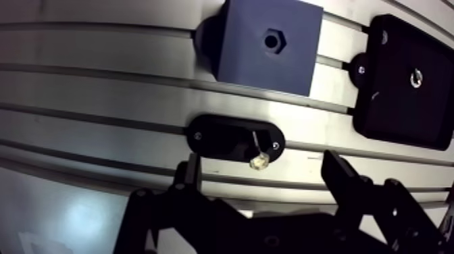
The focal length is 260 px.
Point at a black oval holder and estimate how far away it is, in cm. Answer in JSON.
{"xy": [219, 135], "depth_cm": 26.4}
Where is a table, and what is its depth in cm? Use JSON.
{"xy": [101, 94], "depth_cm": 25.4}
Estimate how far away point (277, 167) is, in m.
0.29
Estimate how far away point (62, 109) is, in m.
0.25
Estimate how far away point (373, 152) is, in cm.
29.8
